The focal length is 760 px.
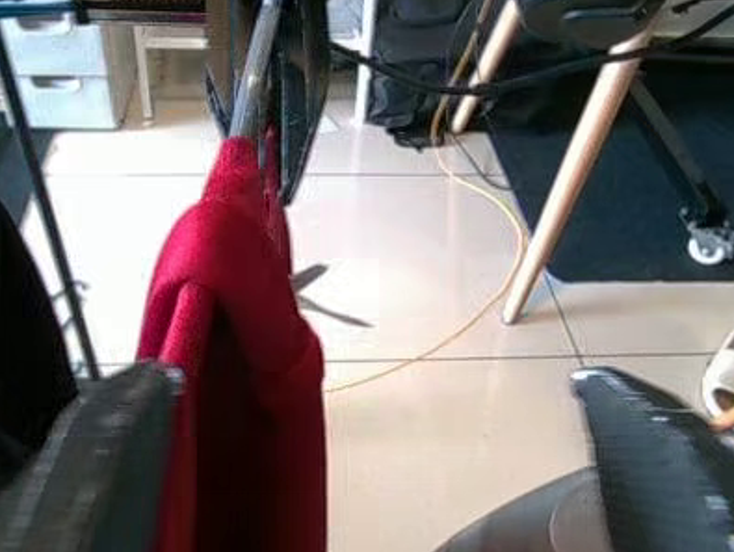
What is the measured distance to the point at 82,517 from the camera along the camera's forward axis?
70 millimetres

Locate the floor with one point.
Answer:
(450, 324)

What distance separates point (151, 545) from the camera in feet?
0.28

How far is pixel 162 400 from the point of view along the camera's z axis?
0.306 ft

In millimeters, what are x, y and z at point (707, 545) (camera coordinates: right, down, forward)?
(33, 26, 75)

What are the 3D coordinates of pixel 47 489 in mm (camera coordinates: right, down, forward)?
(-32, 21, 73)

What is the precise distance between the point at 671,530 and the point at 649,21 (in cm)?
33.5

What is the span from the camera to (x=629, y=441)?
0.10 m

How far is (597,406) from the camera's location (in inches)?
4.24

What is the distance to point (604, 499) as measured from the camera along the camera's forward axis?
10.0cm

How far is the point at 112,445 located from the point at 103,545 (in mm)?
12

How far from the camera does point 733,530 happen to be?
0.07 m

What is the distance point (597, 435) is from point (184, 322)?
62 millimetres

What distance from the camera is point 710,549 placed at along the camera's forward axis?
7.4 centimetres
